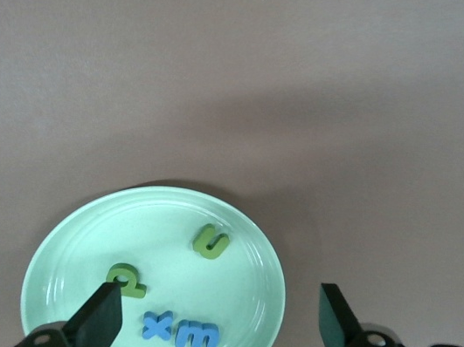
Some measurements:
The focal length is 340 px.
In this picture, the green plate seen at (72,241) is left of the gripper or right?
left

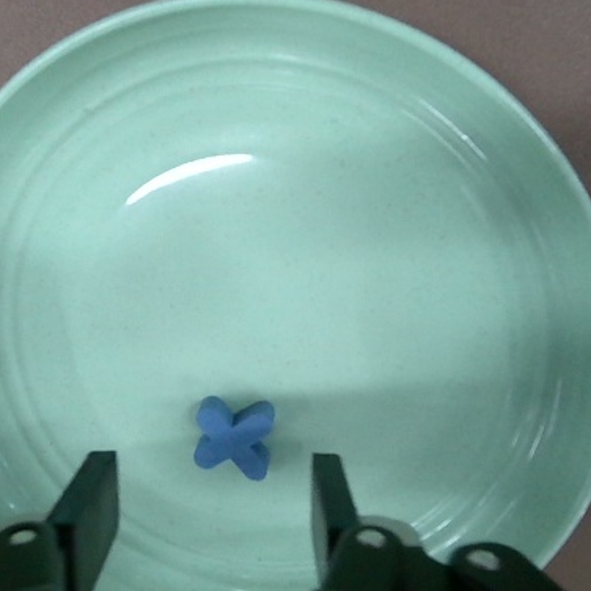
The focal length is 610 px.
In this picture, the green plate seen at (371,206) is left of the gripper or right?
right

